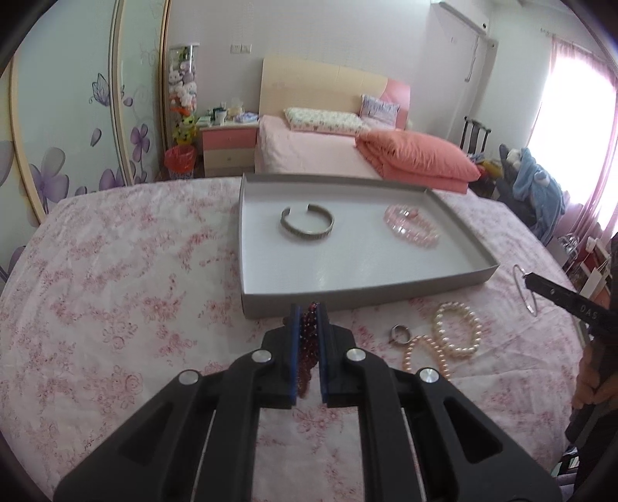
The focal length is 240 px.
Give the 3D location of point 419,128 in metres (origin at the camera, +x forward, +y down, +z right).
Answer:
(2.283, -1.440, 1.302)

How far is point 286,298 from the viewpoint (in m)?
0.18

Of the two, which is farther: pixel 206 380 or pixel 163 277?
pixel 163 277

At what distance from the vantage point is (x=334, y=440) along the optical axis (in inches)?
5.04

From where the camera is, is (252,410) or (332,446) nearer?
(252,410)

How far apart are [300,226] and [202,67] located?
2.08 metres

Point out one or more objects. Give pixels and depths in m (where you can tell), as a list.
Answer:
- silver ring (399, 334)
- pink pearl bracelet (425, 356)
- silver cuff (306, 224): 0.298 m
- grey tray (347, 295): 0.194 m
- white pearl bracelet (457, 329)
- dark red bead bracelet (308, 340)

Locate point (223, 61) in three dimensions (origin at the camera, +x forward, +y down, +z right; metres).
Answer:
(1.420, -1.604, -0.717)

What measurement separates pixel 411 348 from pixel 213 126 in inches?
75.12

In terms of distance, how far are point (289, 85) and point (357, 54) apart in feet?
2.45

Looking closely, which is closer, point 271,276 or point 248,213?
point 271,276

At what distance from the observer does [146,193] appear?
31.1 centimetres

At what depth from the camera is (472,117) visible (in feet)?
7.12

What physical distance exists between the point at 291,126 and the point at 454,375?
177.0cm

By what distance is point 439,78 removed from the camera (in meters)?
1.84

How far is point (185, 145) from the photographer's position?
1.65m

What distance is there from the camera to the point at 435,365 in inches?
7.03

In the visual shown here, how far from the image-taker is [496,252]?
0.34 metres
